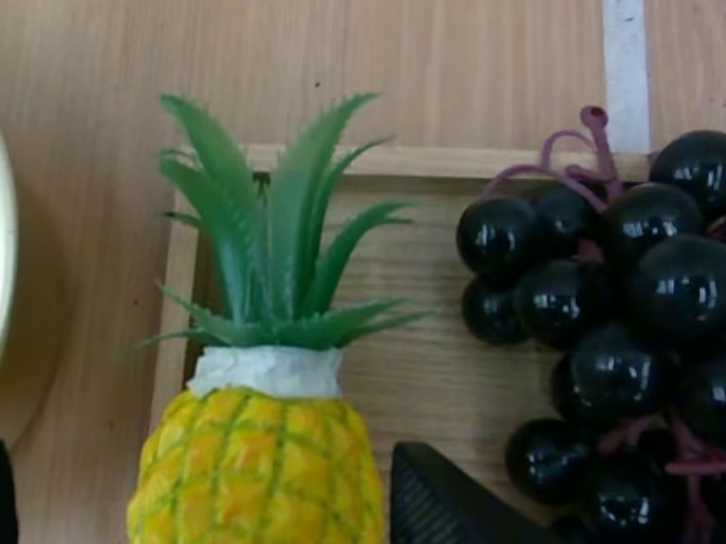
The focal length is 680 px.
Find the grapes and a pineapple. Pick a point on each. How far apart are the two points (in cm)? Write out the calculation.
Grapes: at (658, 313), depth ≈ 12.9 cm
Pineapple: at (258, 534), depth ≈ 13.2 cm
Gap across the image ≈ 8.8 cm
Depth gap = 13.2 − 12.9 = 0.3 cm
Distance = √(gap across the image² + depth gap²) = √(8.8² + 0.3²) = 8.8 cm
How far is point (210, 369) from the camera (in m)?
0.155
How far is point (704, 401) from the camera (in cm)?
12.3
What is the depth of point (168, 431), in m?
0.147
